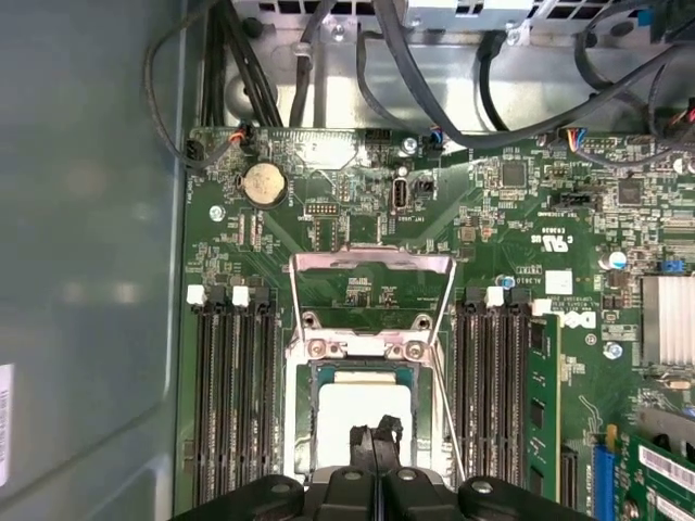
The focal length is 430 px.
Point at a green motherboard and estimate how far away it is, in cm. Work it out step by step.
Position in the image: (497, 265)
Edges: (181, 319), (643, 327)
Size in pixels = √((643 - 181)² + (327 - 319)²) = 462 px
Actual size ≈ 22.7 cm
Depth = focal length × actual size / size in pixels = 430 × 22.7 / 462 = 21.1 cm
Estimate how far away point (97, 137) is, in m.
0.144
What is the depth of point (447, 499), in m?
0.103
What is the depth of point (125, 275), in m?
0.164
